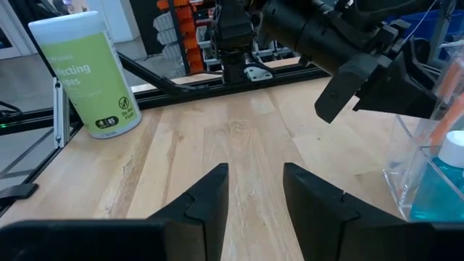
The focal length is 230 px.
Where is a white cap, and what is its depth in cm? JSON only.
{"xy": [452, 151], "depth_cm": 17.2}
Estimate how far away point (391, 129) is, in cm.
34.8
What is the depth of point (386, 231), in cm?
4.4
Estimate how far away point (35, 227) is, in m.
0.034
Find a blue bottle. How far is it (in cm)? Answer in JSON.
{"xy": [438, 203], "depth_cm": 19.0}
